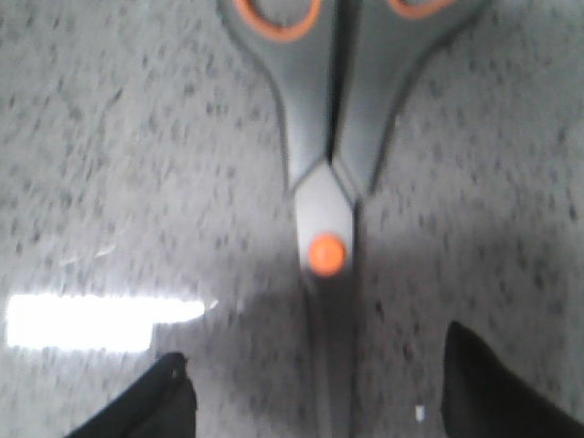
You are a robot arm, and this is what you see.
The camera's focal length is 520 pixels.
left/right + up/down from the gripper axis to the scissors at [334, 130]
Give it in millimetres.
right 3 / up 50

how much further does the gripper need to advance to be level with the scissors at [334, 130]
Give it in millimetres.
44

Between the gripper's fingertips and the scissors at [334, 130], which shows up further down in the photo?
the gripper's fingertips

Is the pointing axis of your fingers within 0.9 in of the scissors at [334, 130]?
no

